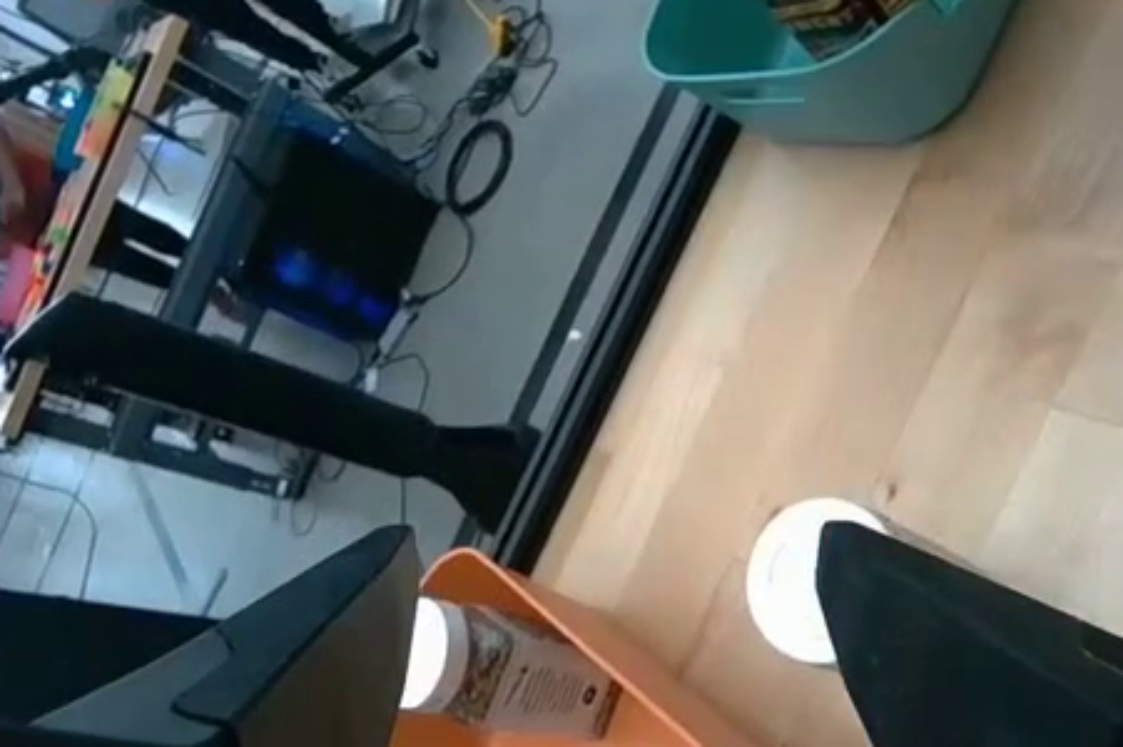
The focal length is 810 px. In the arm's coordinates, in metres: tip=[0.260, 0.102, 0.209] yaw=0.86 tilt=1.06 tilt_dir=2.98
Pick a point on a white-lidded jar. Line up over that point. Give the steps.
White-lidded jar: at (474, 673)
Where the gripper would land: (1050, 726)
Gap right in the image ≈ -0.181 m
Gap up in the image ≈ 0.029 m
Image right, in the arm's axes = (cos(yaw), sin(yaw)) = (cos(0.86), sin(0.86)) = (0.652, 0.758)
Image up, in the arm's axes = (-sin(yaw), cos(yaw)) = (-0.758, 0.652)
Move = gap right · image right + gap up · image up = -0.181 · (0.652, 0.758) + 0.029 · (-0.758, 0.652) = (-0.140, -0.118) m
Target = tip + move = (0.260, 0.102) + (-0.140, -0.118) = (0.120, -0.016) m
Length of the move = √((-0.140)² + (-0.118)²) = 0.183 m
Lined up to begin with (within 0.02 m)? 0.183 ≥ 0.02, so no
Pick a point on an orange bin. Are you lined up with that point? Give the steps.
Orange bin: at (563, 733)
Where the gripper would land: (1050, 726)
Gap right in the image ≈ -0.190 m
Gap up in the image ≈ 0.013 m
Image right, in the arm's axes = (cos(yaw), sin(yaw)) = (cos(0.86), sin(0.86)) = (0.652, 0.758)
Image up, in the arm's axes = (-sin(yaw), cos(yaw)) = (-0.758, 0.652)
Move = gap right · image right + gap up · image up = -0.190 · (0.652, 0.758) + 0.013 · (-0.758, 0.652) = (-0.134, -0.136) m
Target = tip + move = (0.260, 0.102) + (-0.134, -0.136) = (0.126, -0.034) m
Length of the move = √((-0.134)² + (-0.136)²) = 0.191 m
Lined up (within 0.02 m)? 0.191 ≥ 0.02, so no
